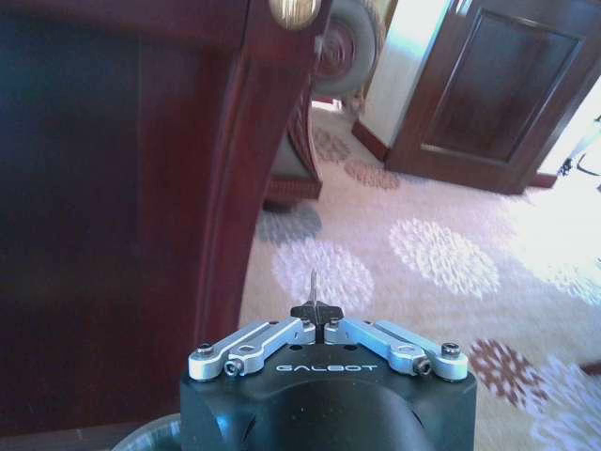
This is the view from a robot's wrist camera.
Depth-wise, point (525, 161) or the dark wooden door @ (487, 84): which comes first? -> The dark wooden door @ (487, 84), it seems.
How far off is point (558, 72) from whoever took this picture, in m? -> I'd say 1.72m.
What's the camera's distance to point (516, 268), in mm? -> It's roughly 1440mm from the lens.
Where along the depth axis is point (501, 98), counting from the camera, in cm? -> Its depth is about 176cm.
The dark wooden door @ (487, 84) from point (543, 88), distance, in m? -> 0.30m
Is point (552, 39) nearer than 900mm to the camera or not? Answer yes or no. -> No
